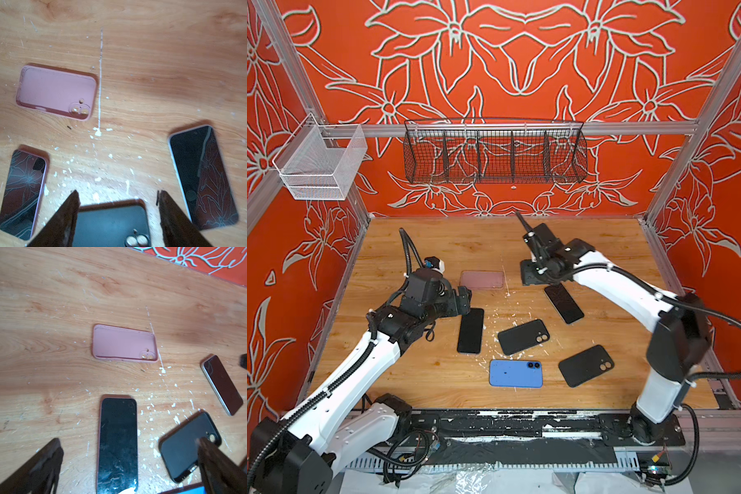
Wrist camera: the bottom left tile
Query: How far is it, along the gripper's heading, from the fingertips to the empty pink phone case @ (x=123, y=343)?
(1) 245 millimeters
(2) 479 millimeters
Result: 1
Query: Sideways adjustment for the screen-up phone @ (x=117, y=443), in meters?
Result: left 0.015 meters
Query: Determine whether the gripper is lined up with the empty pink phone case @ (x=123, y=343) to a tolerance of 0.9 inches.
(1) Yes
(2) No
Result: 1
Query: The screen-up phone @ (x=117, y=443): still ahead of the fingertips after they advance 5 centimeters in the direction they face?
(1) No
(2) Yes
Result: 2
